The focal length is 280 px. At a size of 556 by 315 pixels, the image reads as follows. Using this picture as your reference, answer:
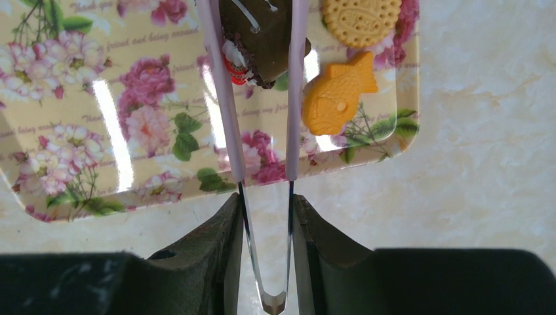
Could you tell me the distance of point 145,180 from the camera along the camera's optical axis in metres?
0.218

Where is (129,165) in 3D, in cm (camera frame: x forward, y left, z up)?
(21.3, 11.3, -0.5)

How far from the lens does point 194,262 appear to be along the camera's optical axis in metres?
0.061

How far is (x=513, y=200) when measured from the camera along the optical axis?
0.246 metres

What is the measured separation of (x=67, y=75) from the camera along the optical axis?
188 mm

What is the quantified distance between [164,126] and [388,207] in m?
0.192

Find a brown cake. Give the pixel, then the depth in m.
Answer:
(263,40), 0.118 m

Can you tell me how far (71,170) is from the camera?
21.2 cm

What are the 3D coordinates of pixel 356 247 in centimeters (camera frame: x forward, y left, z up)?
(7.8, -2.2, -2.4)

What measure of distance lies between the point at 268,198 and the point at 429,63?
6.19 inches

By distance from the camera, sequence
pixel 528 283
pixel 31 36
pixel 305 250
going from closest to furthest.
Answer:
pixel 528 283
pixel 305 250
pixel 31 36

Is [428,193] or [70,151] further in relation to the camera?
[428,193]

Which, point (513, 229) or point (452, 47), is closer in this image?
point (452, 47)

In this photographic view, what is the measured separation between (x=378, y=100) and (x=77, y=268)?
206 mm

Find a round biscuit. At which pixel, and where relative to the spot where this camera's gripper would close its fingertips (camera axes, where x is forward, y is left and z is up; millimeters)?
(360, 20), offset (27, -55, 107)

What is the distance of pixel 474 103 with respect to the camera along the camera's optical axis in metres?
0.214

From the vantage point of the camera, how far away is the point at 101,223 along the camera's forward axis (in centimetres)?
23.4

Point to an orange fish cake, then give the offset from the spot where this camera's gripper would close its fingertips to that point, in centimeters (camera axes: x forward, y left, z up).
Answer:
[334,99], offset (3.6, -4.1, 6.0)

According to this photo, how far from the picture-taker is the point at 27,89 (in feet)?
0.623

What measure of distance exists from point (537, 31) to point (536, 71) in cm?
2.8

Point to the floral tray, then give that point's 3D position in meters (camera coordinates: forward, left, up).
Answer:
[98,131], at (0.202, 0.129, 0.020)
